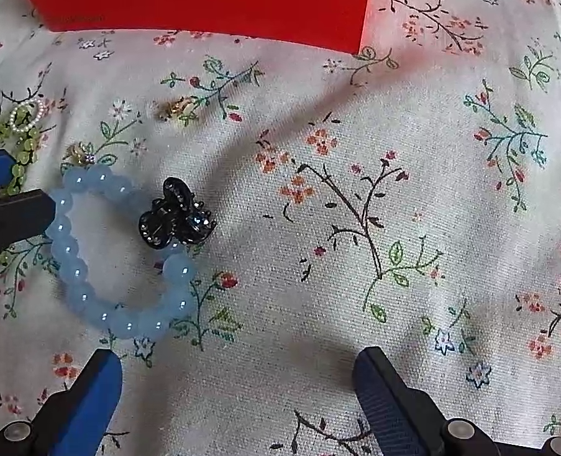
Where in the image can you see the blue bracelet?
(89, 306)

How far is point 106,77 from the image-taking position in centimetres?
15.9

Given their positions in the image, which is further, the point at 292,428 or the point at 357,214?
the point at 357,214

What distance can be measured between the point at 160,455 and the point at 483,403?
114mm

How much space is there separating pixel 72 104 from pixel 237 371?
5.54 inches

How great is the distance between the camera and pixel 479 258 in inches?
5.08

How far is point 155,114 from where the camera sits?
152mm

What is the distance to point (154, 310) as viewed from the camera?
0.430 ft

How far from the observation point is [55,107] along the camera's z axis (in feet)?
0.51

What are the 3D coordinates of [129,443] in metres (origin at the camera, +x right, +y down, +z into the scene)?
(-0.052, 0.077, 0.113)

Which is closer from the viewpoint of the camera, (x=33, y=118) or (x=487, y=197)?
(x=487, y=197)

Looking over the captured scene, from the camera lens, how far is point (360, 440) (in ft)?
0.36

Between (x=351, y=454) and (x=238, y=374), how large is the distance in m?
0.05

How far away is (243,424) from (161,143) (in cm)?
11.1

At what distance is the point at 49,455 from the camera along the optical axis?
5.8 centimetres

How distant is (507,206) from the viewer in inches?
5.25

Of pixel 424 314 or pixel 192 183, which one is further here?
pixel 192 183

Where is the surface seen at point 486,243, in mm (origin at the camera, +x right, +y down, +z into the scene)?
(78, 5, 130)
